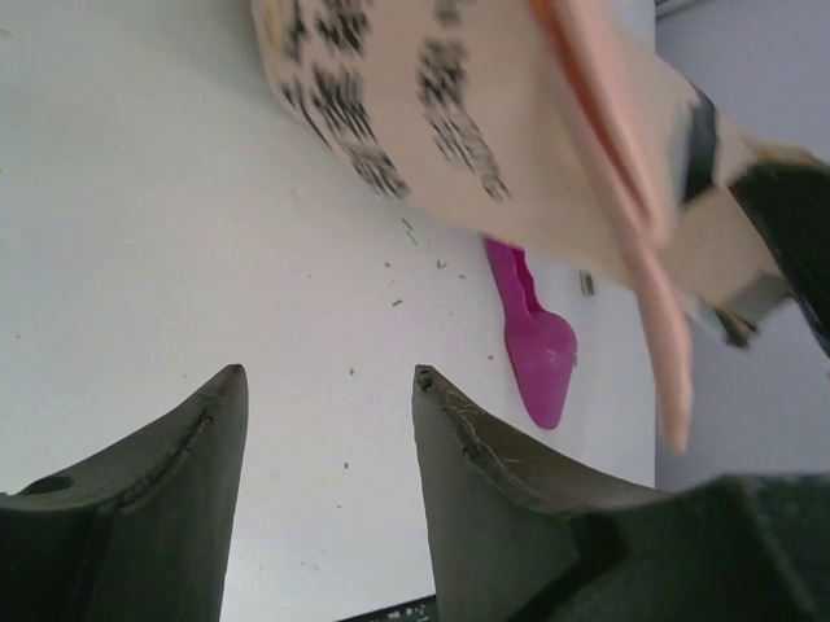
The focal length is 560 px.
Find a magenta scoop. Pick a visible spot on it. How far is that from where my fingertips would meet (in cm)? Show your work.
Where the fingertips would meet: pixel (329, 380), depth ≈ 14.9 cm
Magenta scoop: pixel (537, 344), depth ≈ 46.2 cm
Forward = object depth − fingertip depth = 46.2 − 14.9 = 31.3 cm
Right of the fingertips ≈ 17.0 cm
Down from the fingertips ≈ 0.8 cm
Total distance = √(forward² + right² + down²) = √(31.3² + 17.0² + 0.8²) = 35.6 cm
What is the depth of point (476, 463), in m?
0.085
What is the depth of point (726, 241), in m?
0.202
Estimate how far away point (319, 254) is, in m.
0.347
